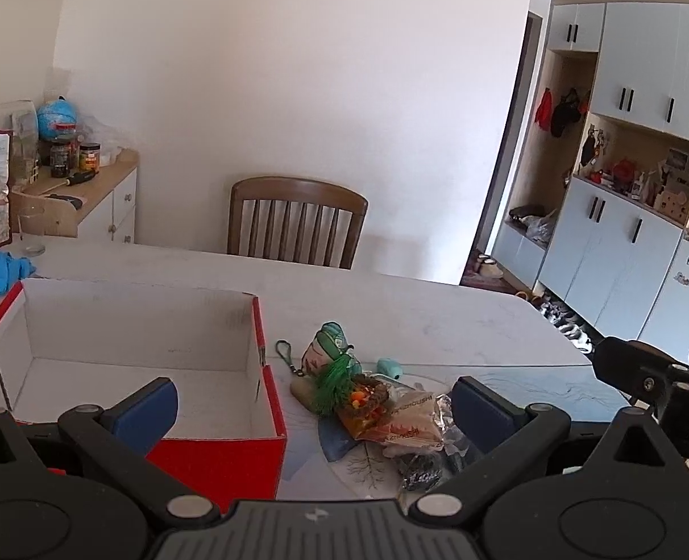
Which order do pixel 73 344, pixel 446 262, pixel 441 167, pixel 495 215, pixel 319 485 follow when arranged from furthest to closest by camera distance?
pixel 495 215, pixel 446 262, pixel 441 167, pixel 73 344, pixel 319 485

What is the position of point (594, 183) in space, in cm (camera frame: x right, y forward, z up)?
(160.6, 233.5, 60.9)

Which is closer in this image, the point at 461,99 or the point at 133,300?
the point at 133,300

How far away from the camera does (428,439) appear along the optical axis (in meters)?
0.385

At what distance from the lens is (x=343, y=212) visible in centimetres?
141.7

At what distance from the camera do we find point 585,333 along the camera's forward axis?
7.823 feet

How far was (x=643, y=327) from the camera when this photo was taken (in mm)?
1901

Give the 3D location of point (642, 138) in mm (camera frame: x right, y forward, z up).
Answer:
(1982, 2182, 918)

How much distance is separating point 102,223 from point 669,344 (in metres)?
2.469

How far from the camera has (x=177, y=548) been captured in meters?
0.048

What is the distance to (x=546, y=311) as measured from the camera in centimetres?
260.3

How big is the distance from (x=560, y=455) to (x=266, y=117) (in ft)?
4.448

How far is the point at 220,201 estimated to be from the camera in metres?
1.368

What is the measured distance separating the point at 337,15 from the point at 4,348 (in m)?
1.293

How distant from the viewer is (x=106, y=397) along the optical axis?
0.394 m

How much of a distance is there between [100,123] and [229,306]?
1.064 meters

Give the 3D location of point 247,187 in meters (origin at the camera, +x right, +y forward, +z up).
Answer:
(-0.298, 1.268, 0.285)

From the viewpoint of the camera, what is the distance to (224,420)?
0.416 metres

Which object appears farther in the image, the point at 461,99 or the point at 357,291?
the point at 461,99

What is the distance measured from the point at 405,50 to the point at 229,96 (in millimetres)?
601

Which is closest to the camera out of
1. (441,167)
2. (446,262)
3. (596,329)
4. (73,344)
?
(73,344)

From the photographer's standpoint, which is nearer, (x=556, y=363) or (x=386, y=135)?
(x=556, y=363)

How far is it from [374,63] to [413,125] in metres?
0.256
